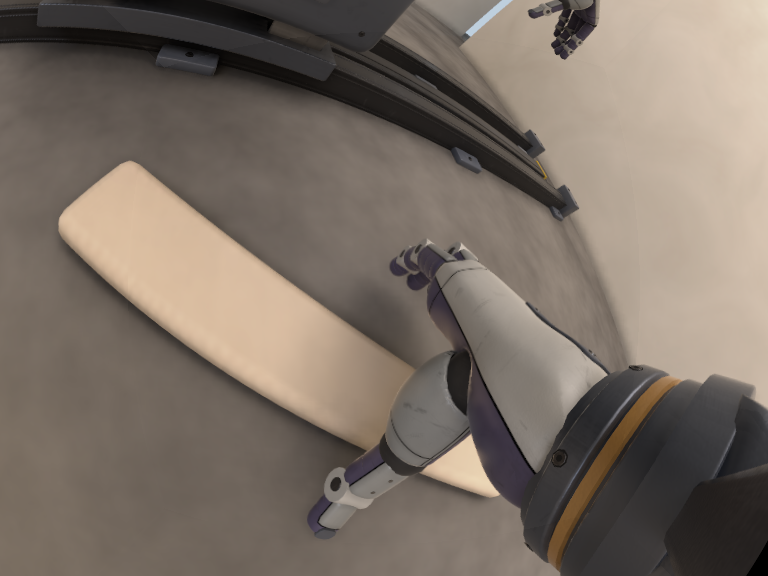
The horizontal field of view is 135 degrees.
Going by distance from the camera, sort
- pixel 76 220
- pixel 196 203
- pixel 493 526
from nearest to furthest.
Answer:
pixel 76 220, pixel 196 203, pixel 493 526

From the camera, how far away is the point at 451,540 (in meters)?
0.19

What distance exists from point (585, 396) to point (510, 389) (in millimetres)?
19

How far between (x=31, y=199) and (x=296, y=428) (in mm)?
216

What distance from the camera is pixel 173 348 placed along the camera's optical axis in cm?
14.3

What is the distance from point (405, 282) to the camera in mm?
275

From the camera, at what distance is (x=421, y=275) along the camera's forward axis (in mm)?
224

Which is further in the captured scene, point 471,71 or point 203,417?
point 471,71

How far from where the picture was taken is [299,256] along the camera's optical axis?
21.9 centimetres

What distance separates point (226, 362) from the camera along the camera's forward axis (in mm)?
143

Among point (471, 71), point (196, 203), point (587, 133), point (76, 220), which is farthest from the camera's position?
point (471, 71)

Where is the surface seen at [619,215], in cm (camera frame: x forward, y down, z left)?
(77.6, -21.5, -69.9)

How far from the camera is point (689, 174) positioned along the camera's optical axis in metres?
0.59

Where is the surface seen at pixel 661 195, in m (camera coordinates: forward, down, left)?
(0.667, -0.265, -0.794)

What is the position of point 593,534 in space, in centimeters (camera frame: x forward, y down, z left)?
(3.9, 4.5, -3.9)

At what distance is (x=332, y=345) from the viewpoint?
181mm

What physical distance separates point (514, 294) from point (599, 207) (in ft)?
3.19

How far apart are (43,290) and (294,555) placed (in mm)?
195

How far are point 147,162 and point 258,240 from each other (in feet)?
0.33

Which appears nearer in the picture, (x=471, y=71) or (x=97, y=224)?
(x=97, y=224)

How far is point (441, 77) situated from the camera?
545 millimetres

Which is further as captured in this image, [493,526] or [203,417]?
[493,526]

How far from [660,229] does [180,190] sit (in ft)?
3.44
